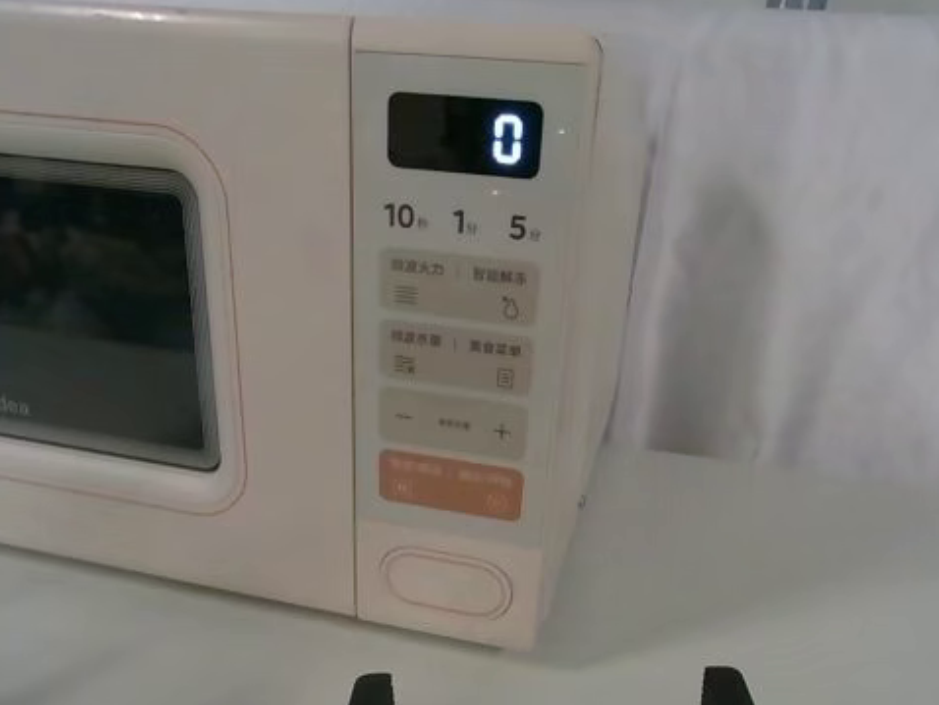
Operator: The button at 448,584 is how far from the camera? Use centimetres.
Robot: 32.5
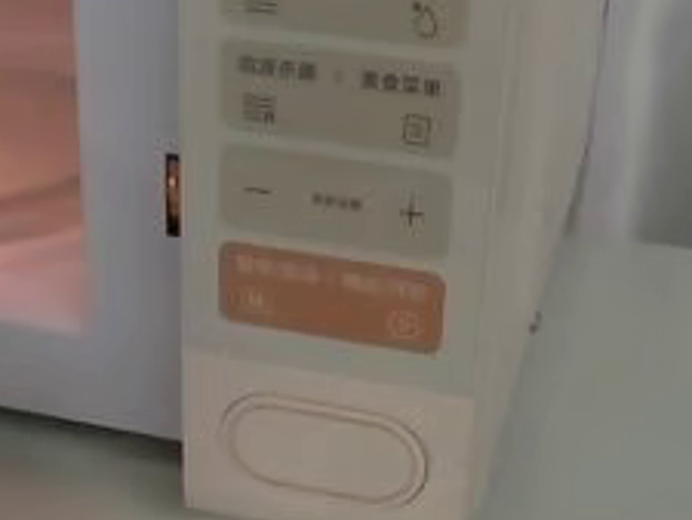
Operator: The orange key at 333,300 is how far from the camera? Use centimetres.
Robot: 30.6
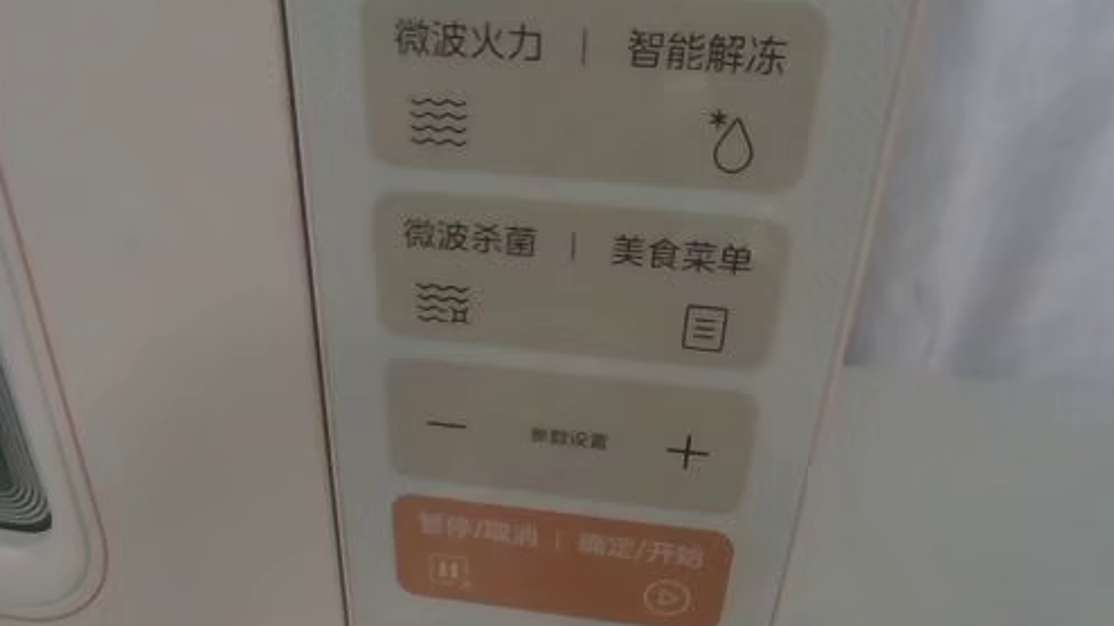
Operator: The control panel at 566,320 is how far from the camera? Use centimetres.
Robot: 13.0
